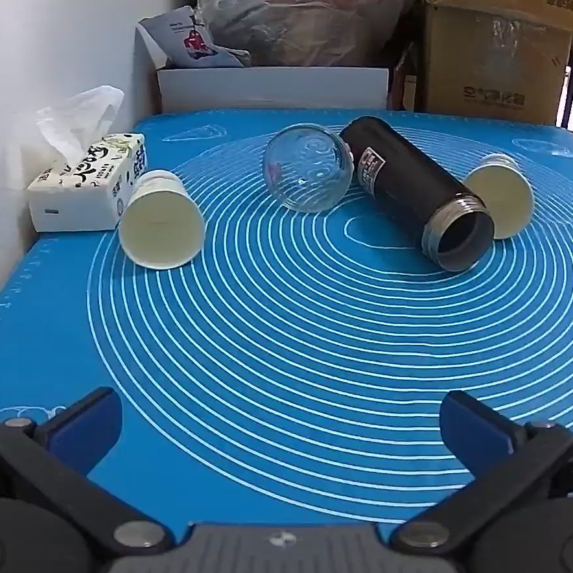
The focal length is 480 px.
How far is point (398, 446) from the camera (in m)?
0.252
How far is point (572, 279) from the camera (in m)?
0.363
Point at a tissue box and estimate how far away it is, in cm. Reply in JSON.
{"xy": [81, 198], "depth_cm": 41.6}
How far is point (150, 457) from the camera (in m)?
0.250
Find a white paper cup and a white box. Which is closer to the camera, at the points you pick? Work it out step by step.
White paper cup: at (161, 231), depth ≈ 37.2 cm
White box: at (266, 87), depth ≈ 69.3 cm
Depths: 37.2 < 69.3
Closer to the camera: white paper cup
